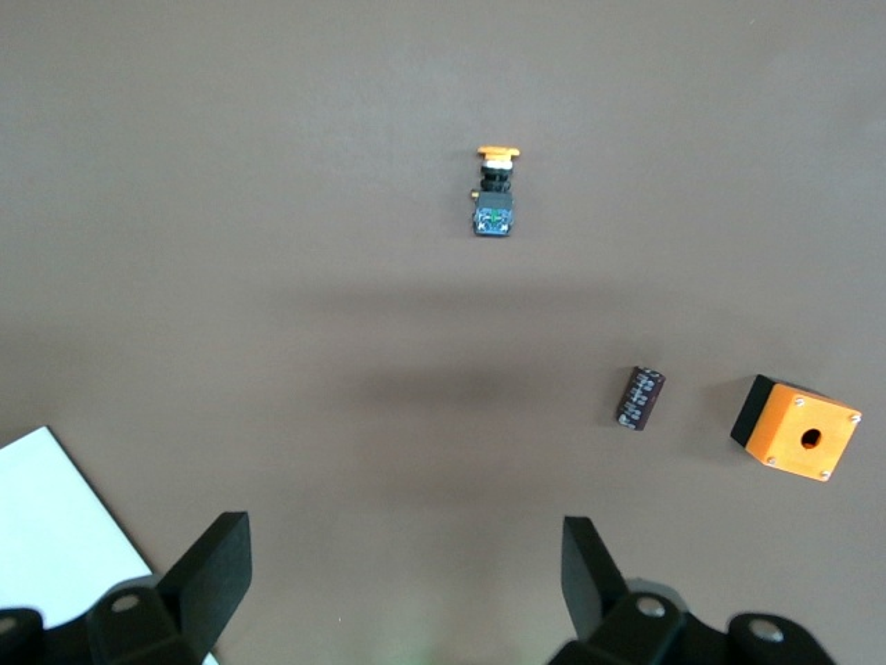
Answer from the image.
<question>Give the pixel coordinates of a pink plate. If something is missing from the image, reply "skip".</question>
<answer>skip</answer>
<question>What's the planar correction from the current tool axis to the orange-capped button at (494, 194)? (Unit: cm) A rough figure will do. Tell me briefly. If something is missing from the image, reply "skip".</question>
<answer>Move 6 cm right and 15 cm up.</answer>
